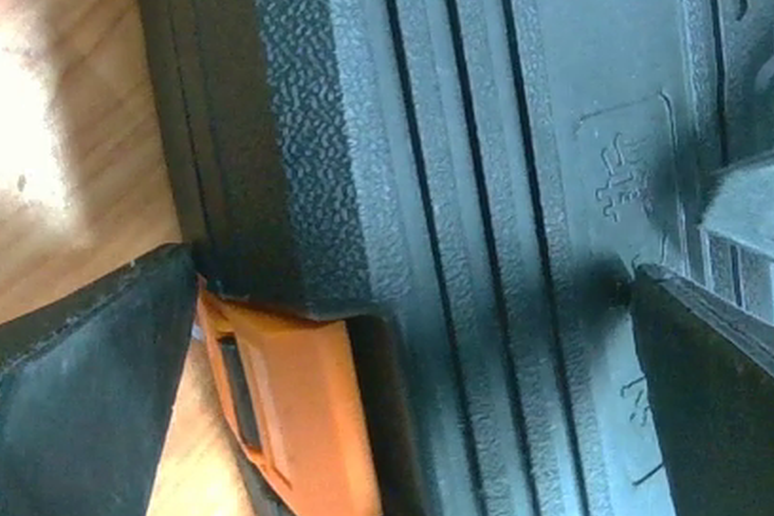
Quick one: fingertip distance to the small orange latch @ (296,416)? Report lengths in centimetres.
4.0 centimetres, roughly.
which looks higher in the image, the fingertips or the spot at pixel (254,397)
In the image, the fingertips appear higher than the spot at pixel (254,397).
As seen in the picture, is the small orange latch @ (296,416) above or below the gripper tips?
The small orange latch @ (296,416) appears below the gripper tips in the picture.
